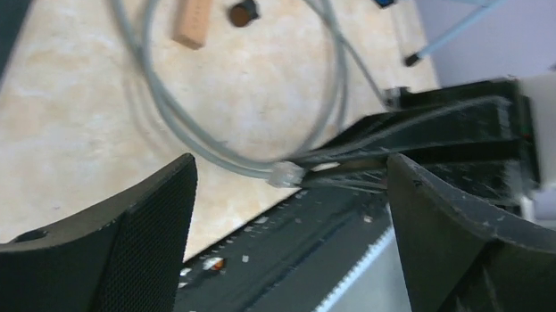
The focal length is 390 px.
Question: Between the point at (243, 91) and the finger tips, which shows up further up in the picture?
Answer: the point at (243, 91)

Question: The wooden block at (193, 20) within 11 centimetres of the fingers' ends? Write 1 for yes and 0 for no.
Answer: 0

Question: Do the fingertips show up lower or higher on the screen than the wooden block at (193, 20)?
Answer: lower

